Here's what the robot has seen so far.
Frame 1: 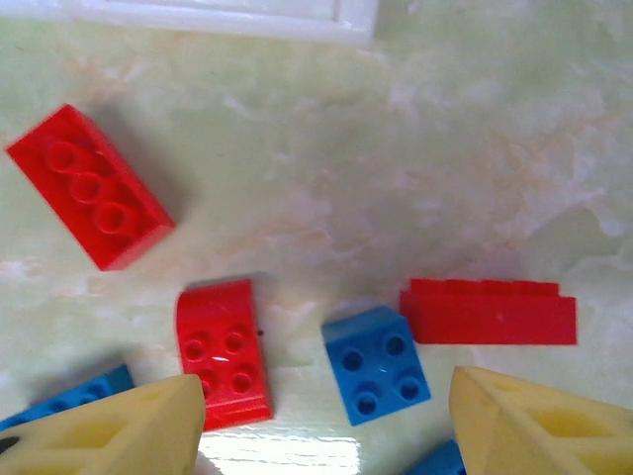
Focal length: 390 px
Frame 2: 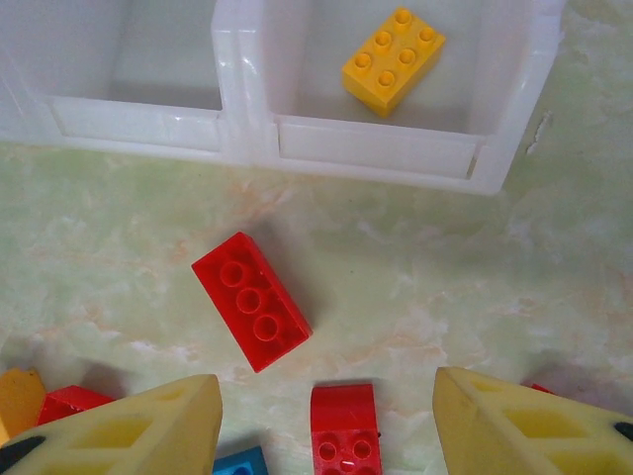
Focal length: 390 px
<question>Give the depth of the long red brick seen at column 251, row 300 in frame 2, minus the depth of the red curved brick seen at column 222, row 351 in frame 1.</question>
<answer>4.1 cm.</answer>
